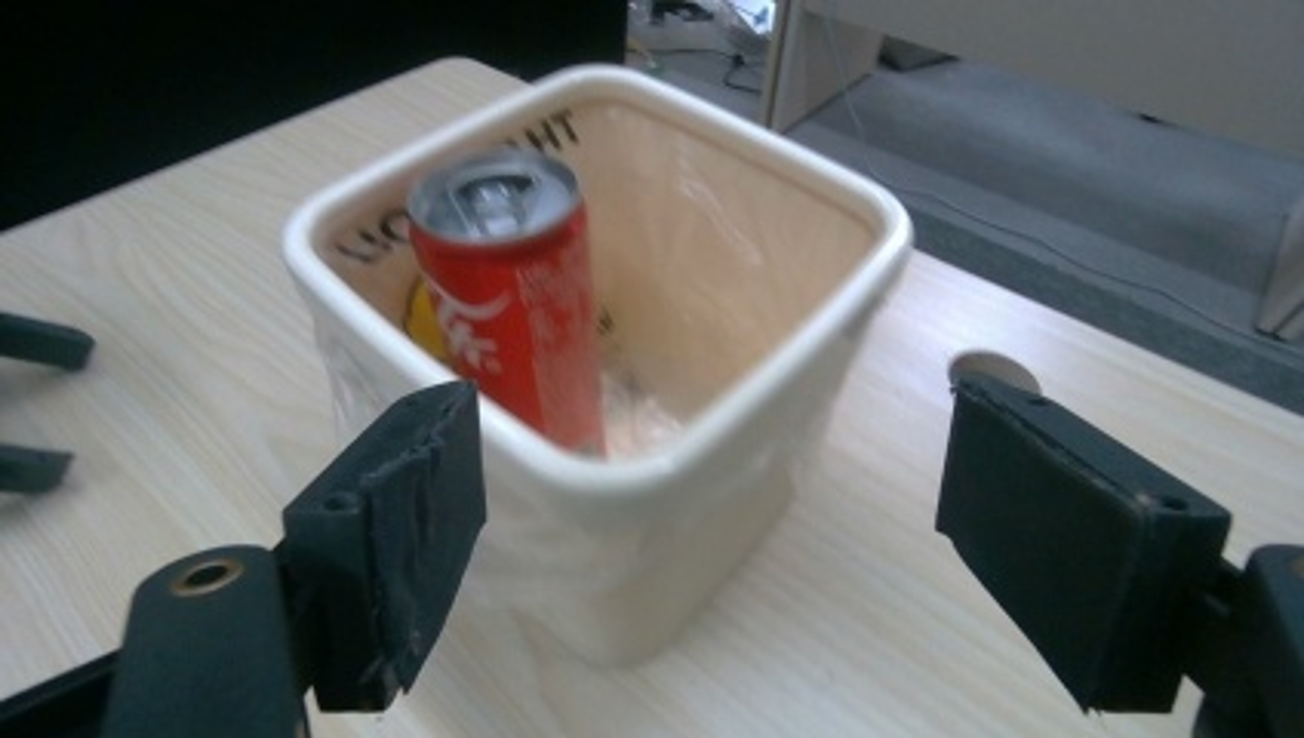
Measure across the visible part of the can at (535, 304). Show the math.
Actual size ≈ 5.1 cm
Edges: (437, 314), (593, 299)
Size in pixels = √((593 - 437)² + (314 - 299)²) = 157 px
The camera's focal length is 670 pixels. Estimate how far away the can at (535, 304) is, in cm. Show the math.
Depth = focal length · actual size / size in pixels = 670 · 5.1 / 157 = 21.8 cm
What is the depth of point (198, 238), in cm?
43.1
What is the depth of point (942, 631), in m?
0.274
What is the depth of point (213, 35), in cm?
89.7
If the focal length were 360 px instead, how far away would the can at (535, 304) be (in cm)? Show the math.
Depth = focal length · actual size / size in pixels = 360 · 5.1 / 157 = 11.7 cm
